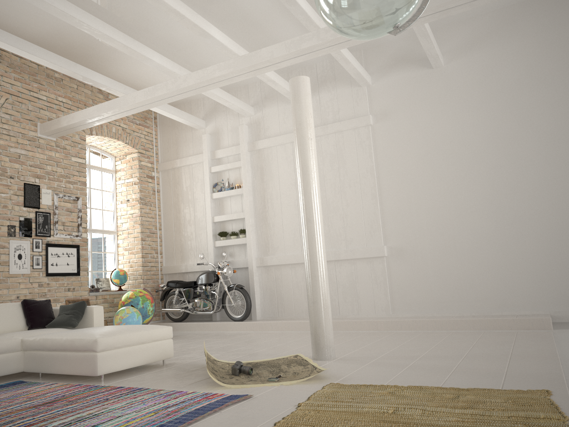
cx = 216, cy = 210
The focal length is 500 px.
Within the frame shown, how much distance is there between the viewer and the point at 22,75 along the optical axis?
319 inches

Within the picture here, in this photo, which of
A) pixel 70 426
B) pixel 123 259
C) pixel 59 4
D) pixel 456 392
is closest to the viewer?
pixel 70 426

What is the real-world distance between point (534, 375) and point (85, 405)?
3.44m

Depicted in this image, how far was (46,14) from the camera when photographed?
7045 millimetres

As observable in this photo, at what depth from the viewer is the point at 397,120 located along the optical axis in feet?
27.1

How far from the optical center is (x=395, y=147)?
8235 mm

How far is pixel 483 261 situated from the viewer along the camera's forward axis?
24.2 ft

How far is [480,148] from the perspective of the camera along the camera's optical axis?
24.8ft

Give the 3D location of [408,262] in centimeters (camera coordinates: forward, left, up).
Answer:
(794, -309, -82)

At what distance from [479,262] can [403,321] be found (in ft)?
4.77

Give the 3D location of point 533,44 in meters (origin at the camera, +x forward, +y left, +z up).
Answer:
(7.30, -4.68, 2.46)

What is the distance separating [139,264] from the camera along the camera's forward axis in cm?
1002

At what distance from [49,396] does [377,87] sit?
23.1ft

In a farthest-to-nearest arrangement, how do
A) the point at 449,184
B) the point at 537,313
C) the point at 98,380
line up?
the point at 449,184
the point at 537,313
the point at 98,380

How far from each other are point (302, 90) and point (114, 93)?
3.85 m

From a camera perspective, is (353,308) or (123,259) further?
(123,259)

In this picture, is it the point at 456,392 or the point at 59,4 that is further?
the point at 59,4

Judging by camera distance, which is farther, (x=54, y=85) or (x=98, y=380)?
(x=54, y=85)

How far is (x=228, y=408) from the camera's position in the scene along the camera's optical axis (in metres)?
3.33

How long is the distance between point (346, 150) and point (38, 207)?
529cm

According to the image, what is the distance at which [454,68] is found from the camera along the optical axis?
7860mm

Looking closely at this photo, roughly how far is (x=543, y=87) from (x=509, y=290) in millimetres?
2983

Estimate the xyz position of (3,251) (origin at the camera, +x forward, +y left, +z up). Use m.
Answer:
(7.40, 3.18, -0.61)
